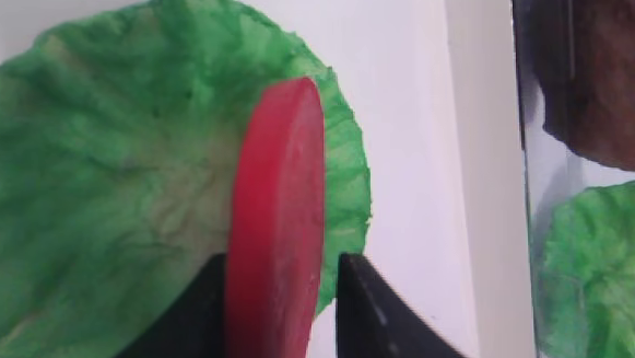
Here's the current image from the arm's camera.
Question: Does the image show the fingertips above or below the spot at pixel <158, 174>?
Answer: below

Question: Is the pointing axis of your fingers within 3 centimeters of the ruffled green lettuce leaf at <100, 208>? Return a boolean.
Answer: false

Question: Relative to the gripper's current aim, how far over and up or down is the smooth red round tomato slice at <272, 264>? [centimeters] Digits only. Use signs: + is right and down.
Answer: [-0.4, -2.1]

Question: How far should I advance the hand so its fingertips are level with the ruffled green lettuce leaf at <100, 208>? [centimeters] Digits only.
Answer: 2.1

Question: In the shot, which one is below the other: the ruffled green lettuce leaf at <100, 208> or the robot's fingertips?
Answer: the robot's fingertips

